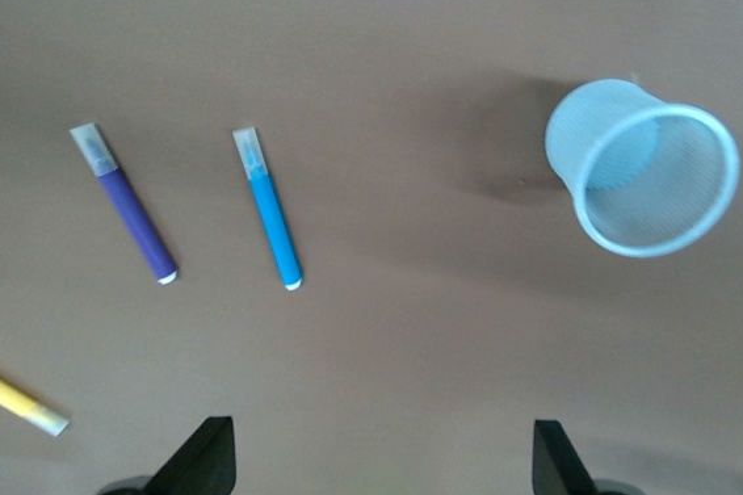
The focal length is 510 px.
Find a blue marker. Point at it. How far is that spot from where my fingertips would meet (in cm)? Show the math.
Where the fingertips would meet: pixel (389, 432), depth ≈ 16.4 cm
Blue marker: pixel (267, 200), depth ≈ 38.2 cm
Ahead = object depth - fingertip depth = 38.2 - 16.4 = 21.8 cm
Right of the fingertips ≈ -10.6 cm
Down from the fingertips ≈ -9.5 cm
Distance = √(ahead² + right² + down²) = √(21.8² + (-10.6)² + (-9.5)²) = 26.0 cm
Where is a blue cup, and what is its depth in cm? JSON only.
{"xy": [649, 167], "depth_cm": 36.6}
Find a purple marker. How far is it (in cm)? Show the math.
Pixel: (88, 139)
Edge pixels: (81, 126), (171, 281)
Apparent size = √((171 - 81)² + (281 - 126)²) = 179 px
Real size ≈ 13.1 cm
Depth = focal length × real size / apparent size = 510 × 13.1 / 179 = 37.3 cm
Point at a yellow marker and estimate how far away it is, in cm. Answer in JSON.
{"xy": [30, 408], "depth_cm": 48.5}
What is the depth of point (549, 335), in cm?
45.3
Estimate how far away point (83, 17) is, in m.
0.331
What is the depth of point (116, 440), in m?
0.516
